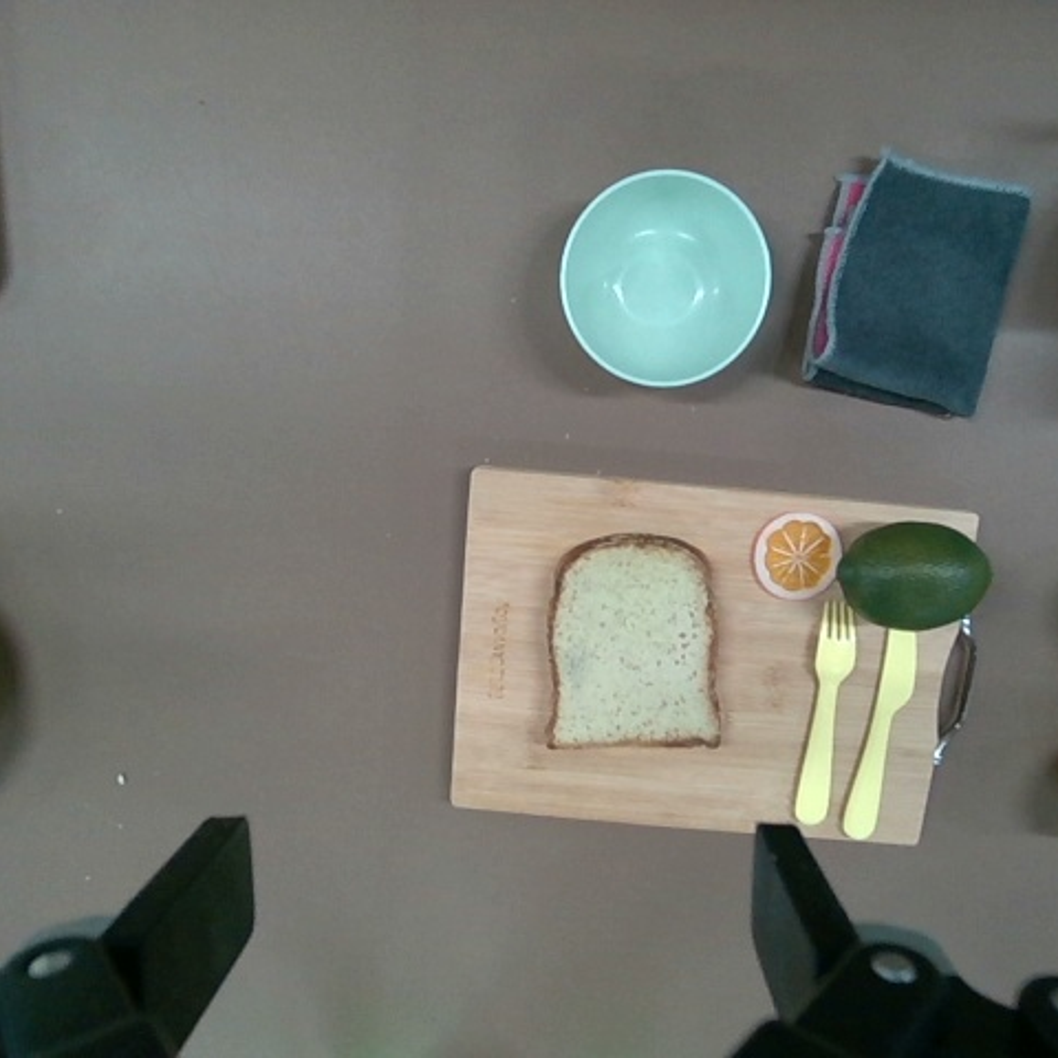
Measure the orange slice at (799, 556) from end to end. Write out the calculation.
Actual size ~ 5.5 cm
Edge pixels: (754, 556), (840, 556)
Apparent size = 840 - 754 = 86 px
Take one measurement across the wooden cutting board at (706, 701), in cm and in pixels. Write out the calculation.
Actual size ~ 23.7 cm
Edge pixels: (695, 826), (725, 490)
Apparent size = sqrt((725 - 695)**2 + (826 - 490)**2) = 337 px
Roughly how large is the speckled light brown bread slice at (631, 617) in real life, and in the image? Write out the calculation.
Actual size ~ 14.4 cm
Edge pixels: (630, 534), (633, 743)
Apparent size = sqrt((633 - 630)**2 + (743 - 534)**2) = 209 px
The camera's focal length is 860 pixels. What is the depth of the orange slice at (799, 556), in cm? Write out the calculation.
Depth = focal length * actual size / apparent size = 860 * 5.5 / 86 = 55.0 cm
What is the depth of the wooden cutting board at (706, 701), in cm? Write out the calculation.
Depth = focal length * actual size / apparent size = 860 * 23.7 / 337 = 60.5 cm
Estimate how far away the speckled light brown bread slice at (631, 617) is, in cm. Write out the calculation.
Depth = focal length * actual size / apparent size = 860 * 14.4 / 209 = 59.3 cm
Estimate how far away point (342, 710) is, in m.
0.597
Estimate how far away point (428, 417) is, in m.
0.558
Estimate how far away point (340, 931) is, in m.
0.630
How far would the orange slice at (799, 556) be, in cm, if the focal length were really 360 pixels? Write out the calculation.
Depth = focal length * actual size / apparent size = 360 * 5.5 / 86 = 23.0 cm
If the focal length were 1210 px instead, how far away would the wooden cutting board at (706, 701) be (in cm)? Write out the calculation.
Depth = focal length * actual size / apparent size = 1210 * 23.7 / 337 = 85.1 cm
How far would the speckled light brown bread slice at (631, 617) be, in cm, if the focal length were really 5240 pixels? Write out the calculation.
Depth = focal length * actual size / apparent size = 5240 * 14.4 / 209 = 361.0 cm
